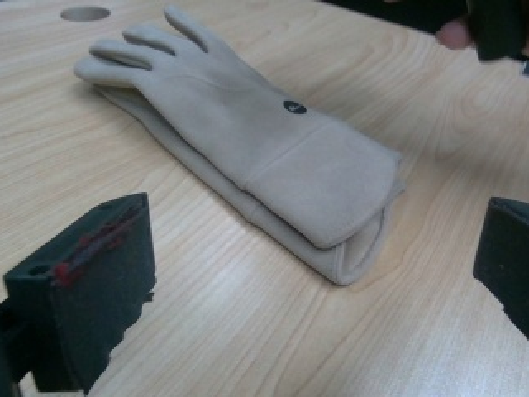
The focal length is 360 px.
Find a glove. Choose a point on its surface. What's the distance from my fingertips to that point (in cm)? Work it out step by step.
Where the fingertips would meet: at (311, 222), depth ≈ 11.4 cm
Glove: at (303, 174), depth ≈ 18.6 cm
Ahead = object depth - fingertip depth = 18.6 - 11.4 = 7.2 cm
Right of the fingertips ≈ 0.2 cm
Down from the fingertips ≈ -2.0 cm
Total distance = sqrt(ahead^2 + right^2 + down^2) = sqrt(7.2^2 + 0.2^2 + (-2.0)^2) = 7.5 cm
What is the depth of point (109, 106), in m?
0.258
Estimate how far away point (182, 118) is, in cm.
21.1
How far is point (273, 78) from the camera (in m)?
0.309
